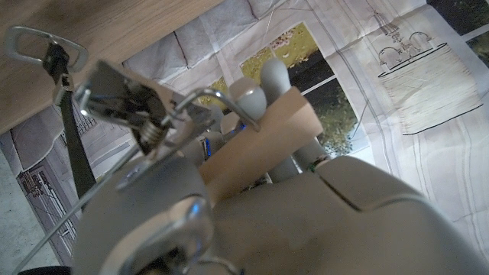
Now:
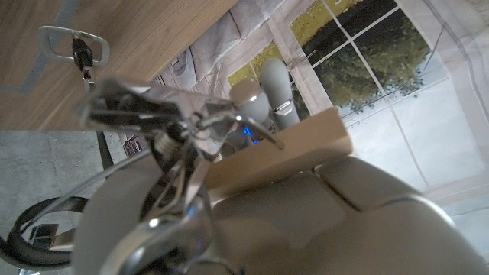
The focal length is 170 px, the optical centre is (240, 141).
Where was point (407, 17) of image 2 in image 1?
[341, 87]
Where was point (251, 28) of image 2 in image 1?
[199, 58]
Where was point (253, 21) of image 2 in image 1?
[201, 51]
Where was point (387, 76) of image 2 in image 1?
[325, 137]
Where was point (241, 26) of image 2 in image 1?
[188, 53]
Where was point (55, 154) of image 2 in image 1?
out of view
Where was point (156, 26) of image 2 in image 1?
[67, 38]
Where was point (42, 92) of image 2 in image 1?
out of view
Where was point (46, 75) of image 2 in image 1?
out of view
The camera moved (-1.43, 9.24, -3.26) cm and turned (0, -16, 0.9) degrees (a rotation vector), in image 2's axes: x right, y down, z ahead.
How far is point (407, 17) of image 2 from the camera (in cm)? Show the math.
Match in image 1: (341, 87)
Lens distortion: small, but non-square pixels can throw off triangulation
Estimated depth ~ 27.4 cm
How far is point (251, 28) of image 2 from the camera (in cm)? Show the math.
Match in image 1: (199, 58)
Lens distortion: small, but non-square pixels can throw off triangulation
Estimated depth ~ 44.9 cm
